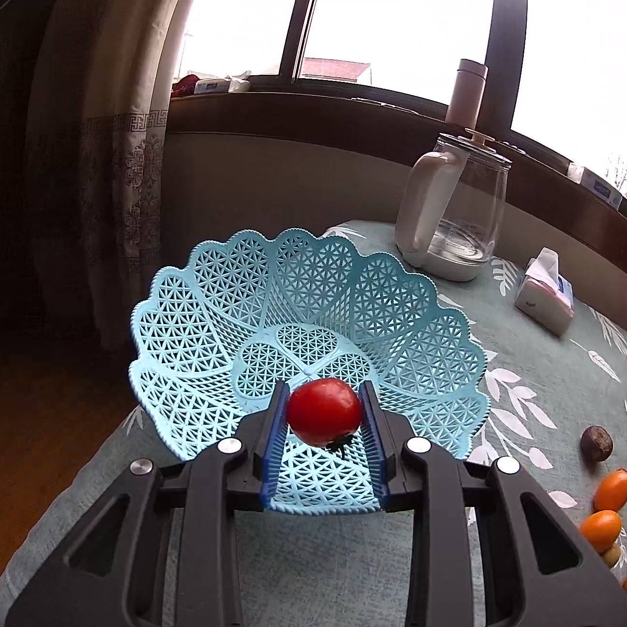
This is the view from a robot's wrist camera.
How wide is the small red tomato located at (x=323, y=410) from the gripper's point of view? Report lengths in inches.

1.1

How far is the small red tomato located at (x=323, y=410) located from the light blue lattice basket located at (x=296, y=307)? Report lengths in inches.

6.0

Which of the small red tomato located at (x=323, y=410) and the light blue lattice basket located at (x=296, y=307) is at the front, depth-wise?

small red tomato

